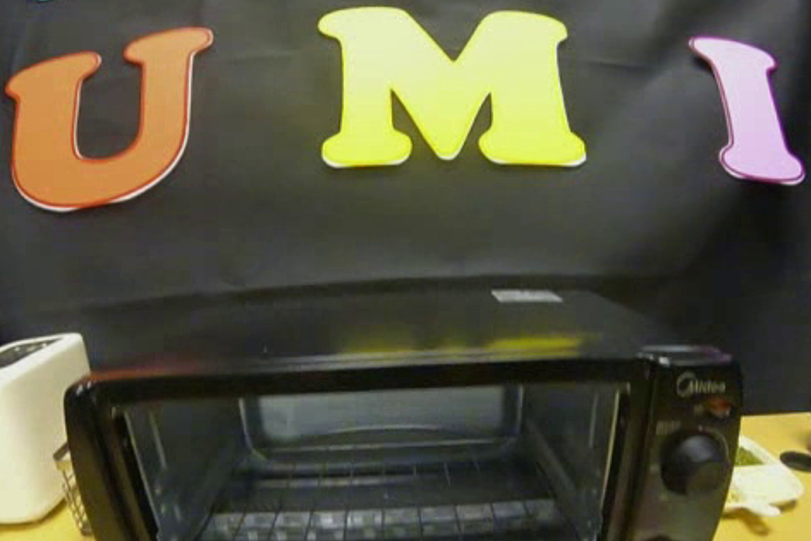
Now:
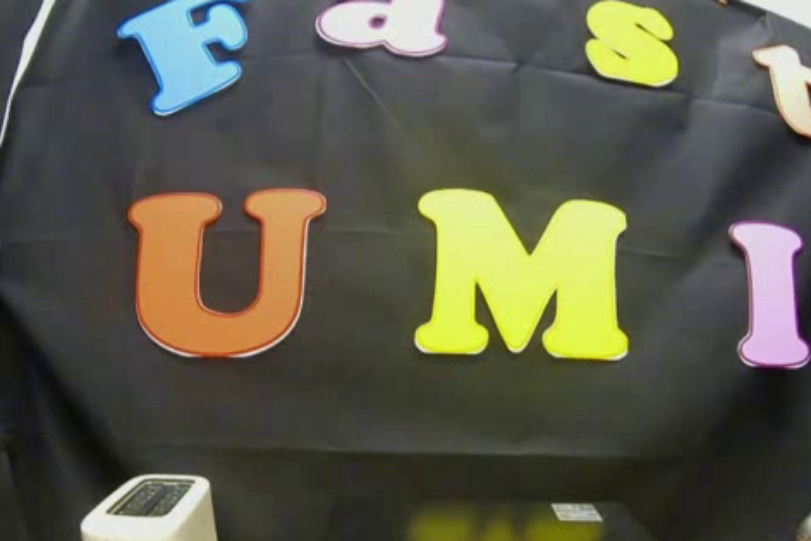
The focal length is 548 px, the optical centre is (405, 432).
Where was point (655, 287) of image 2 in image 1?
[610, 94]
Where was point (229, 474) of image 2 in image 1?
[119, 341]
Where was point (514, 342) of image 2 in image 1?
[444, 149]
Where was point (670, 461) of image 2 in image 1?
[655, 290]
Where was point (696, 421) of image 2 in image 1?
[682, 236]
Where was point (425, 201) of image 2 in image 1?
[325, 21]
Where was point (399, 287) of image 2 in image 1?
[301, 105]
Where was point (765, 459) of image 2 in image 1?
[769, 291]
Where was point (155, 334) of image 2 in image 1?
[31, 194]
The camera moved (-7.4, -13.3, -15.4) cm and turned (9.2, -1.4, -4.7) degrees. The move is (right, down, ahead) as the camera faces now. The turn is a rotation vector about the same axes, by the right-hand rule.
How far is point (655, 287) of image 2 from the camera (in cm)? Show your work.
Match in image 1: (610, 94)
Lens distortion: too large to triangulate
Depth by eye: about 79.7 cm
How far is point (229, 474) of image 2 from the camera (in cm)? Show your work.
Match in image 1: (119, 341)
Lens distortion: too large to triangulate
Depth by eye: about 80.6 cm
